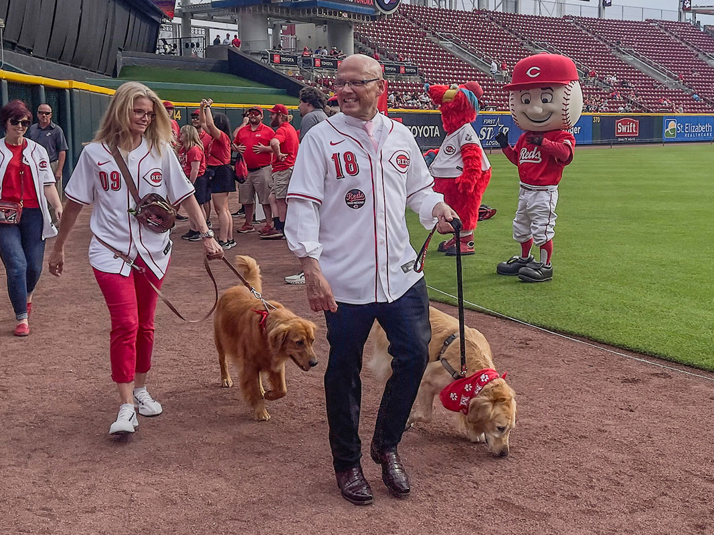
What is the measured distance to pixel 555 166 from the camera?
8022mm

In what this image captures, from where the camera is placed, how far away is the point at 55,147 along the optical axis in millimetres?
11786

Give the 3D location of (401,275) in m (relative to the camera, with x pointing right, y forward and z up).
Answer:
(0.20, 3.41, -0.03)

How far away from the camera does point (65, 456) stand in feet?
13.1

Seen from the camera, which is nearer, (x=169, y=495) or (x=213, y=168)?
(x=169, y=495)

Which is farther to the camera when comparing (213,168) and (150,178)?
(213,168)

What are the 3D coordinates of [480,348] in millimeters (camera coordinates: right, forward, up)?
(704, 4310, -461)

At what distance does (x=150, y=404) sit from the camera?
15.0ft

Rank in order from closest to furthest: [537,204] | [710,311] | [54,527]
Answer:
[54,527], [710,311], [537,204]

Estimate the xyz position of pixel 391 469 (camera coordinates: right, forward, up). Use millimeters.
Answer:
(162, 3583, -965)

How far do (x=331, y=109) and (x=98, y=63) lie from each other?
19.7 meters

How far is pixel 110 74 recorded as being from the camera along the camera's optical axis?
29397mm

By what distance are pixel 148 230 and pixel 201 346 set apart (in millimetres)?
2051

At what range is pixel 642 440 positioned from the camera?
13.8ft

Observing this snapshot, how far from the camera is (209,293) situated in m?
7.92

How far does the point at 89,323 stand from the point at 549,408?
4155 mm

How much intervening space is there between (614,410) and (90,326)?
4440 mm

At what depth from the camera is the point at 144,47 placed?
35.2m

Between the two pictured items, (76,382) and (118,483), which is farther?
(76,382)

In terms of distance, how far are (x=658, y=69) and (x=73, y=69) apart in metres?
43.2

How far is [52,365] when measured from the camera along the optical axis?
554 cm

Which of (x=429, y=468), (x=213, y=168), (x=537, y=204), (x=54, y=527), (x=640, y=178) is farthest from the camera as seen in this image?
(x=640, y=178)

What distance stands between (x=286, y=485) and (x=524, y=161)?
542cm
